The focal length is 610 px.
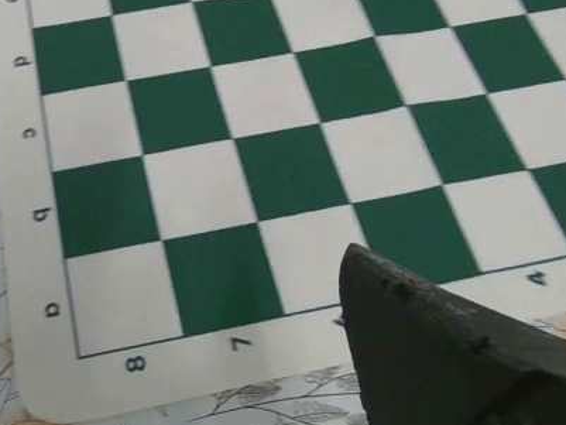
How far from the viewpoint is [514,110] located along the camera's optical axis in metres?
0.276

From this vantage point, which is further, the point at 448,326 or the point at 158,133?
the point at 158,133

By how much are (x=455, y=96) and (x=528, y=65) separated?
1.54 inches

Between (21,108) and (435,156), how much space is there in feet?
0.563

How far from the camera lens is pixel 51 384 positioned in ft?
0.646

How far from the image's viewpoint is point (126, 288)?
21.6 centimetres

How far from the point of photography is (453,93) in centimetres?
27.5

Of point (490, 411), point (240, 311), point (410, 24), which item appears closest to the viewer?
point (490, 411)

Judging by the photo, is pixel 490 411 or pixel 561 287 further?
pixel 561 287

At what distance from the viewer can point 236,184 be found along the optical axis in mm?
241

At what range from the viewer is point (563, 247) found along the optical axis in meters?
0.253

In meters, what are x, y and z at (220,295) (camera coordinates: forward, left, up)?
(0.221, 0.023, -0.030)

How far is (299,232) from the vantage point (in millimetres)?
237

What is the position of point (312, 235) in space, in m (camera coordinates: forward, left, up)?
(0.237, -0.010, -0.008)

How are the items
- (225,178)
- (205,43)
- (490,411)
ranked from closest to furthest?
(490,411)
(225,178)
(205,43)

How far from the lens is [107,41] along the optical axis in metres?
0.260

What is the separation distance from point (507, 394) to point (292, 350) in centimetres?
13.7

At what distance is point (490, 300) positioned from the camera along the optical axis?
0.239 m

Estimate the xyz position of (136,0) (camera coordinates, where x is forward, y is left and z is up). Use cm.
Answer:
(27.2, 6.8, 9.9)

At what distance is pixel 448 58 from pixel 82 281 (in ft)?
0.608

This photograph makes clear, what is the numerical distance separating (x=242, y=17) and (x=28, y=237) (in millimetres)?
139

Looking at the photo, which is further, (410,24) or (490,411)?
(410,24)
